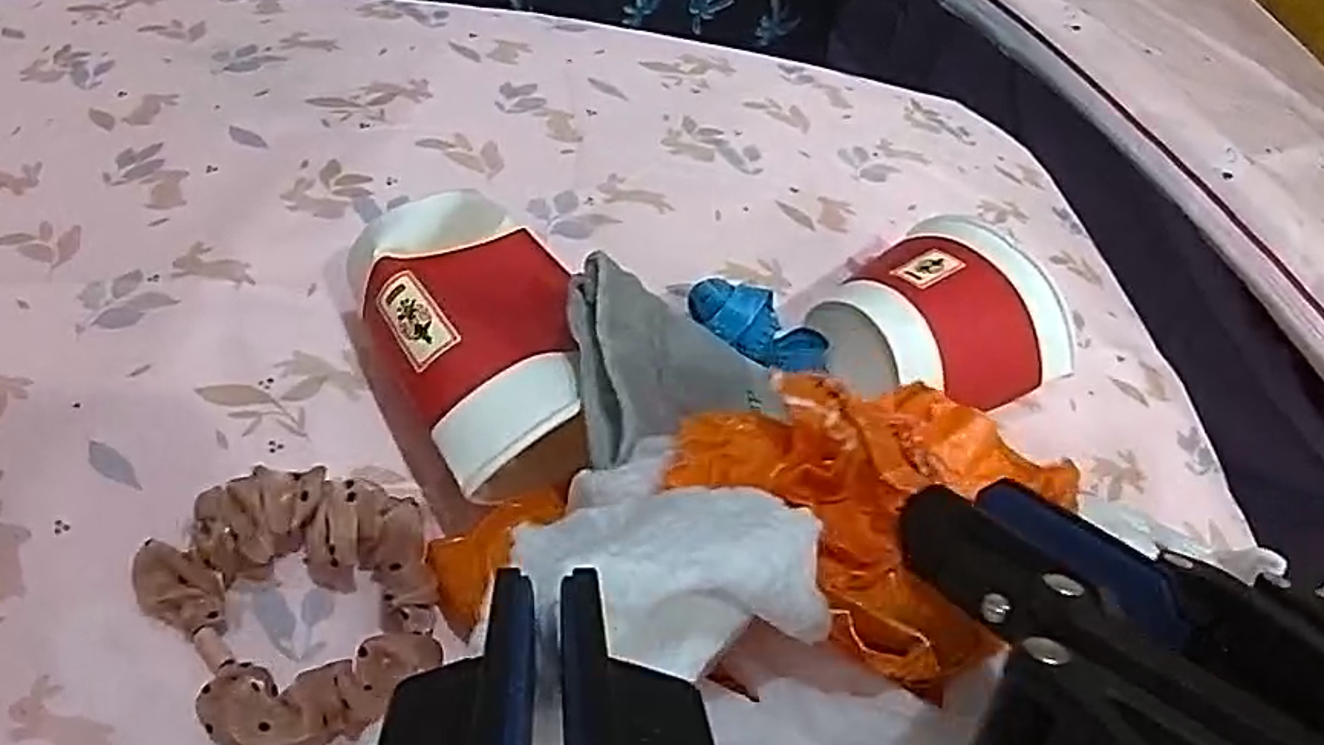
(1) Please estimate how far the beige scrunchie at <352, 527> lies from the red-and-white paper cup at <463, 299>. I need it in inches. Answer in JSON.
Solution: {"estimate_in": 2.6}
(2) how wide the red-and-white paper cup at <463, 299> is? I need it in inches. Answer in JSON.
Solution: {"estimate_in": 1.9}
